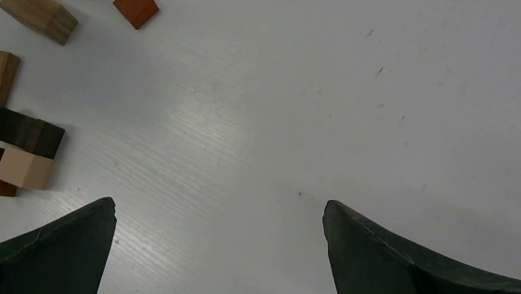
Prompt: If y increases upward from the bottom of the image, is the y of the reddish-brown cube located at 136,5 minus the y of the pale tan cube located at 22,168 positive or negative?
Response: positive

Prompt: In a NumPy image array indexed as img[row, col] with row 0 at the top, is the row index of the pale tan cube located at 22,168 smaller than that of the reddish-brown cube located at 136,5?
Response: no

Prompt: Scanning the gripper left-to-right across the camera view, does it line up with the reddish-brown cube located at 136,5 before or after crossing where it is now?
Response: before

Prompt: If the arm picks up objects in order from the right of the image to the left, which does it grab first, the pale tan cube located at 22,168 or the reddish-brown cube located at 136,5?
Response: the reddish-brown cube

